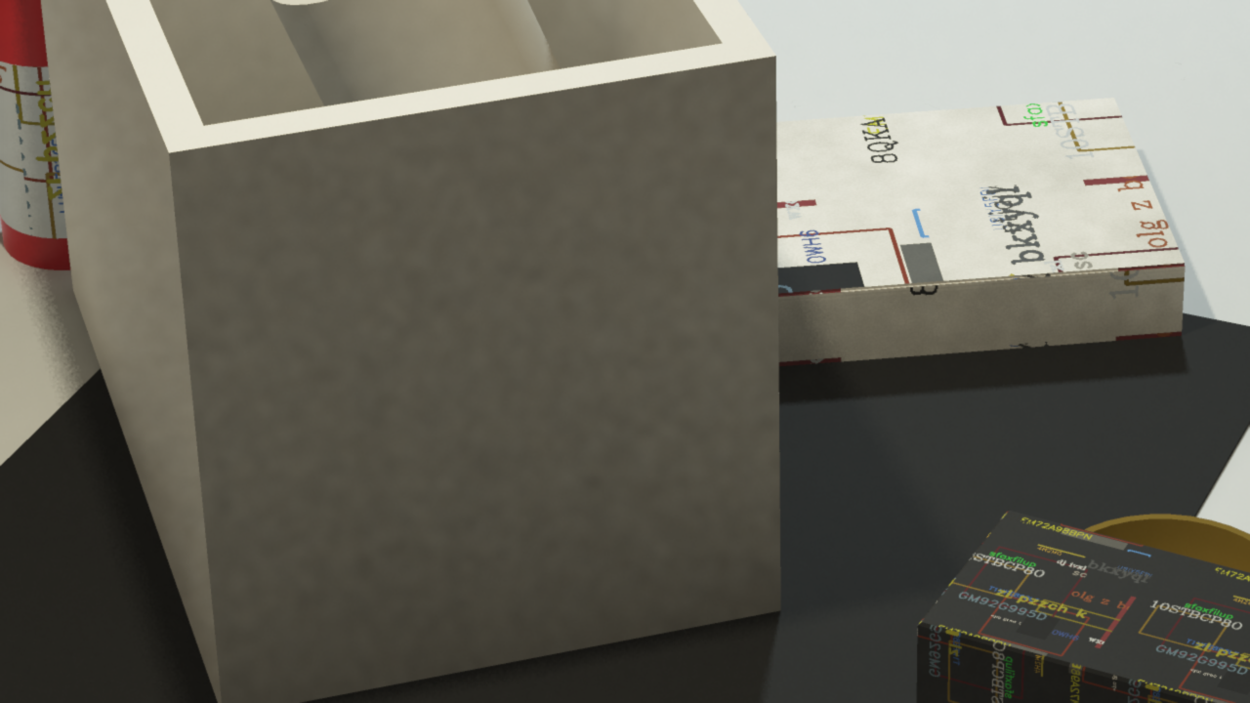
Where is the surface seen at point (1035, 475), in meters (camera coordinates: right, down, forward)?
(0.151, 0.046, 1.538)

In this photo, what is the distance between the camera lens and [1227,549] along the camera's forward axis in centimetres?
146.2

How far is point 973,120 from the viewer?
1.704m

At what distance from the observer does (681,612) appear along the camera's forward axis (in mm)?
1458

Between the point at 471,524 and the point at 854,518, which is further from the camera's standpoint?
the point at 854,518

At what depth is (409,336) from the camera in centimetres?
136.9

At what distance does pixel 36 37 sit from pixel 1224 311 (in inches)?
18.77

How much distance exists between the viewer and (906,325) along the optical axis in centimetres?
160.4

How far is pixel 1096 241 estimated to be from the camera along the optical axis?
5.309 ft

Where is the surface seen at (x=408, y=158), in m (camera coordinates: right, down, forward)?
(-0.069, -0.062, 1.335)

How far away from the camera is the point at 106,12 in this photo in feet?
4.606

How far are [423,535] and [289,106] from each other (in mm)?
287

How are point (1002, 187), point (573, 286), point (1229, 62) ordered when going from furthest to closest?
point (1229, 62) → point (1002, 187) → point (573, 286)

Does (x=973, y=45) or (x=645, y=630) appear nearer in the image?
(x=645, y=630)

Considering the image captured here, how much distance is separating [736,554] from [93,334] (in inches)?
12.22

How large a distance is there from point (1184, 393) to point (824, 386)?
136mm

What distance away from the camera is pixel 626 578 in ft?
4.735
